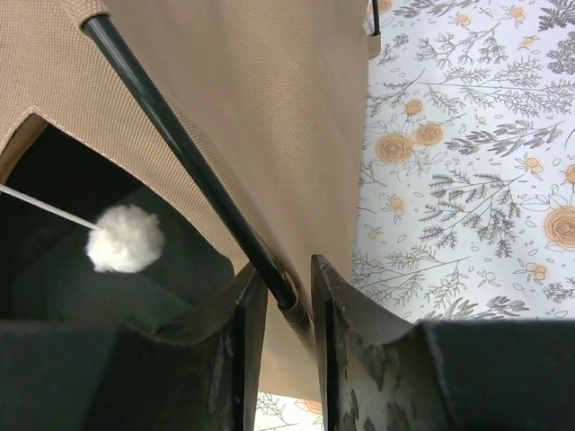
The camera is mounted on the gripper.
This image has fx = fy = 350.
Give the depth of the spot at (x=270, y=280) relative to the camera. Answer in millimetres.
128 mm

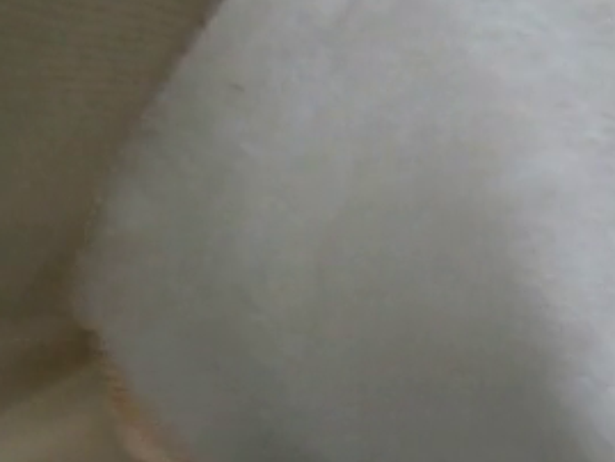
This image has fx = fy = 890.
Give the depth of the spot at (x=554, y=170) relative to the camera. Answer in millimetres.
133 mm

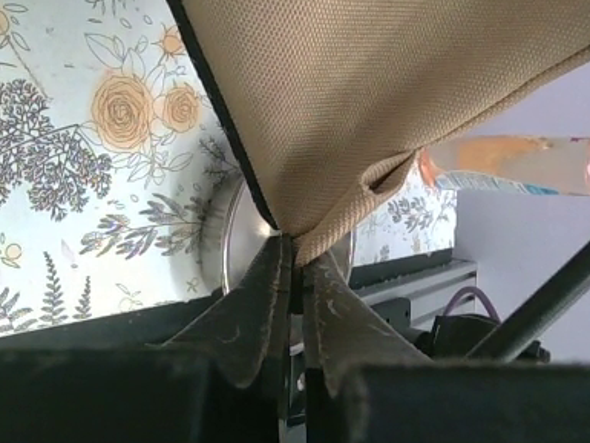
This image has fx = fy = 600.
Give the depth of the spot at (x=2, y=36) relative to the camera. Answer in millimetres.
258 mm

